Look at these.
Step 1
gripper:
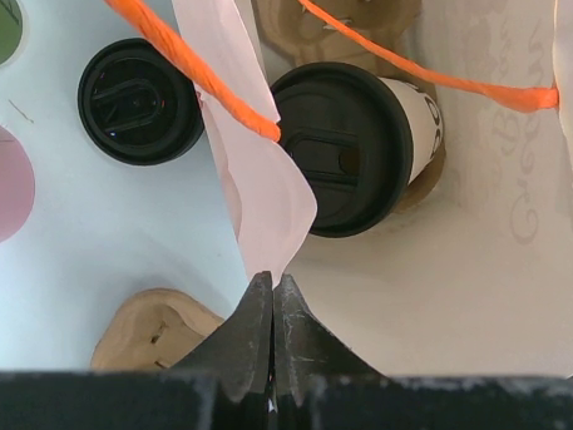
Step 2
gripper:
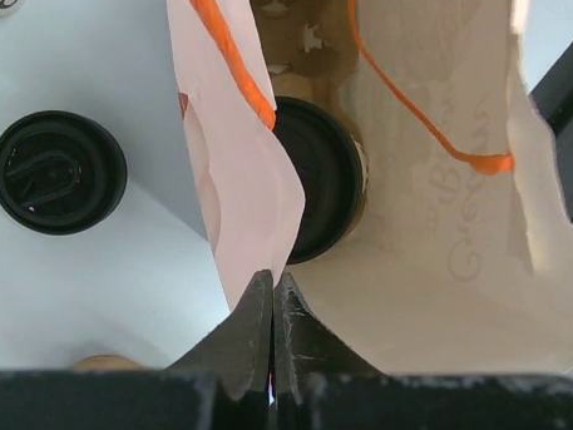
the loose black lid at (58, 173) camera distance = 34 centimetres.
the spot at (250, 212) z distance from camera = 16 centimetres.
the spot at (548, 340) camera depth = 17 centimetres.
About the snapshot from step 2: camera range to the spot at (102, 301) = 39 centimetres.
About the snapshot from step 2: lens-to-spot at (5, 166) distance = 33 centimetres.
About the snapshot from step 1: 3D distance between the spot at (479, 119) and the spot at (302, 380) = 22 centimetres.
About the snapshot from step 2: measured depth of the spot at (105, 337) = 39 centimetres.
